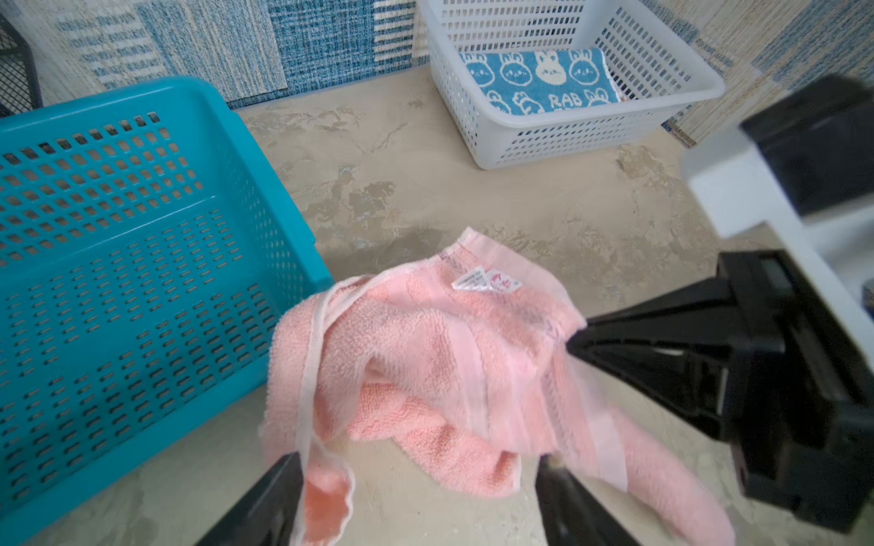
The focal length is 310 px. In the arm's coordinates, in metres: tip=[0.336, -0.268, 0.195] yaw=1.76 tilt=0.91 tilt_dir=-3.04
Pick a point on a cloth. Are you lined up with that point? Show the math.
Cloth: pixel (414, 361)
Where the gripper would land, going straight down: (392, 427)
Gap right in the picture ≈ 0.006 m
Gap up in the picture ≈ 0.031 m
Picture right, in the arm's axes = (cos(yaw), sin(yaw)) = (cos(1.76), sin(1.76)) = (-0.188, 0.982)
Picture up, in the arm's axes = (-sin(yaw), cos(yaw)) = (-0.982, -0.188)
Move = gap right · picture right + gap up · picture up = 0.006 · (-0.188, 0.982) + 0.031 · (-0.982, -0.188) = (-0.032, 0.000) m
New position = tip + move = (0.336, -0.268) + (-0.032, 0.000) = (0.304, -0.268) m
Distance to move = √((-0.032)² + 0.000²) = 0.032 m
Lined up (within 0.02 m)? 0.032 ≥ 0.02, so no
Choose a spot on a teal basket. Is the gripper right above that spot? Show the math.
Teal basket: pixel (159, 256)
Where the gripper would land, going straight down: (392, 427)
Gap right in the picture ≈ -0.230 m
Gap up in the picture ≈ 0.141 m
Picture right, in the arm's axes = (cos(yaw), sin(yaw)) = (cos(1.76), sin(1.76)) = (-0.188, 0.982)
Picture up, in the arm's axes = (-sin(yaw), cos(yaw)) = (-0.982, -0.188)
Move = gap right · picture right + gap up · picture up = -0.230 · (-0.188, 0.982) + 0.141 · (-0.982, -0.188) = (-0.095, -0.252) m
New position = tip + move = (0.336, -0.268) + (-0.095, -0.252) = (0.241, -0.520) m
Distance to move = √((-0.095)² + (-0.252)²) = 0.269 m
Lined up (within 0.02 m)? 0.269 ≥ 0.02, so no
